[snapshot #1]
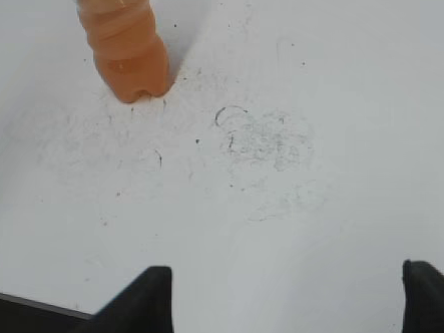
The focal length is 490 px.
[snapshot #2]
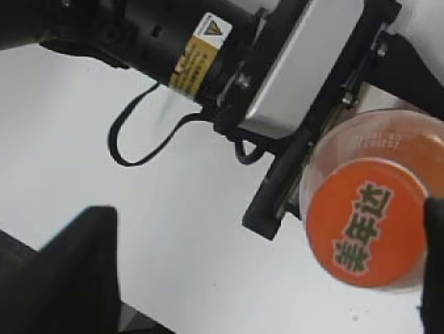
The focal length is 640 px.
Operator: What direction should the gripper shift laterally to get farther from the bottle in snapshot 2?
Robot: left
